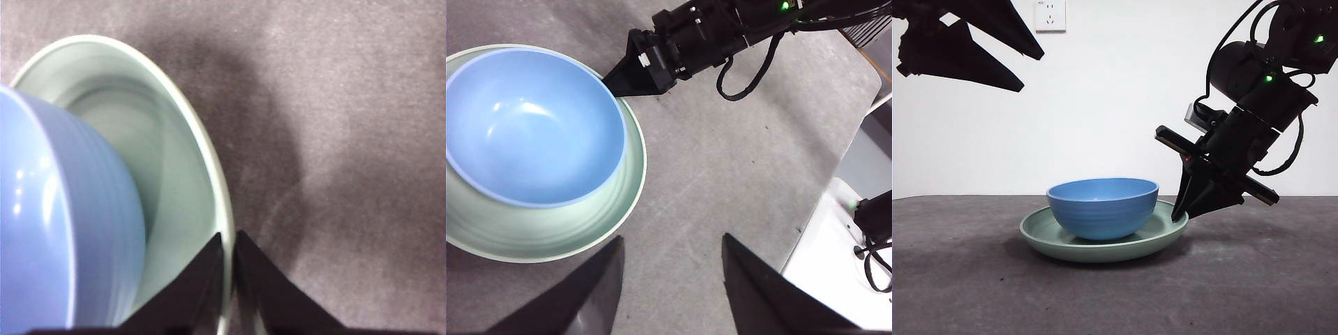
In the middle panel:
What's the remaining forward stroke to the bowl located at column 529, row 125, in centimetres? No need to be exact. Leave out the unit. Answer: 18
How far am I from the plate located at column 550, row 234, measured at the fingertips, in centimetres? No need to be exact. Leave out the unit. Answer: 16
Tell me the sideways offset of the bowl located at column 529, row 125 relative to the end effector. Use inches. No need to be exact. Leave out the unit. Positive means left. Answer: 5
